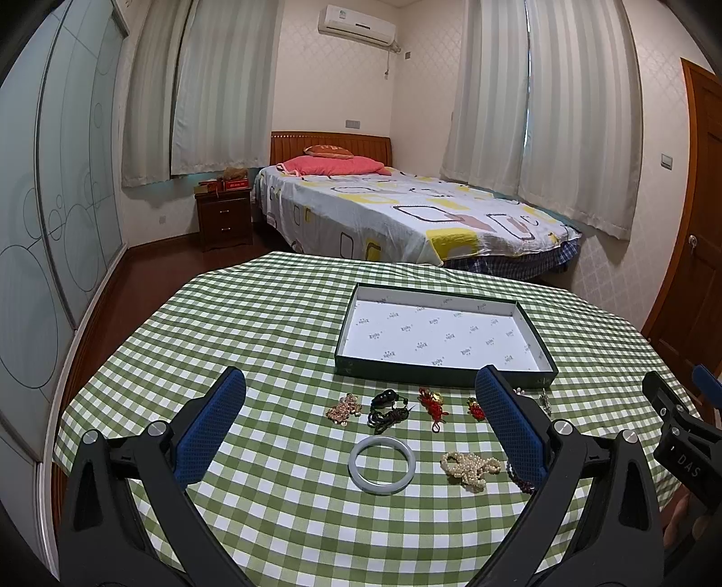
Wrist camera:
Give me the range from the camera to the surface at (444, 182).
Its depth is about 2245 millimetres.
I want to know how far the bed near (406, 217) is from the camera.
It's roughly 889 millimetres from the lens.
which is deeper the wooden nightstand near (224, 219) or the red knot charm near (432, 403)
Looks like the wooden nightstand.
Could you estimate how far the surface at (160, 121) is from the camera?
1485 millimetres.
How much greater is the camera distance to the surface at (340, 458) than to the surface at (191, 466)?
Roughly 193 millimetres.
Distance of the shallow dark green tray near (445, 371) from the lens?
Depth: 339 millimetres.
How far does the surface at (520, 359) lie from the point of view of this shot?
It's about 401 millimetres away.
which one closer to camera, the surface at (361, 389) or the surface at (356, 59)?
The surface at (361, 389) is nearer.
